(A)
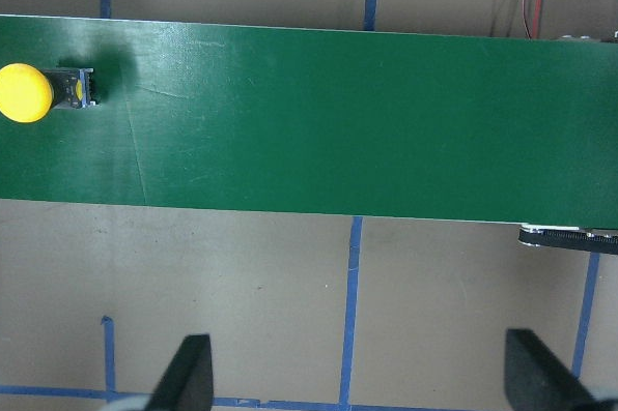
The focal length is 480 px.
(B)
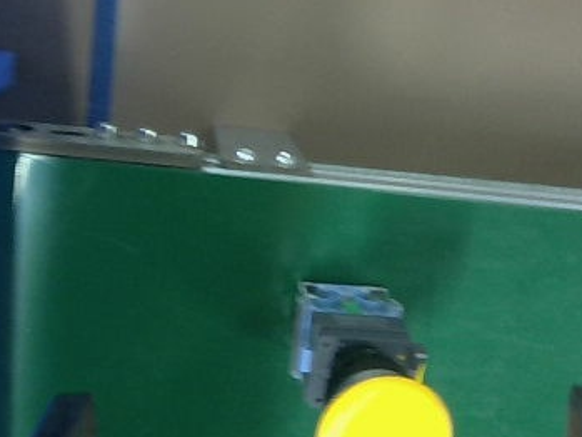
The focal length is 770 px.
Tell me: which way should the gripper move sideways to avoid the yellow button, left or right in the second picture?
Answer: left
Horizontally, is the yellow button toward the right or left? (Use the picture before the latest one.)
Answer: left
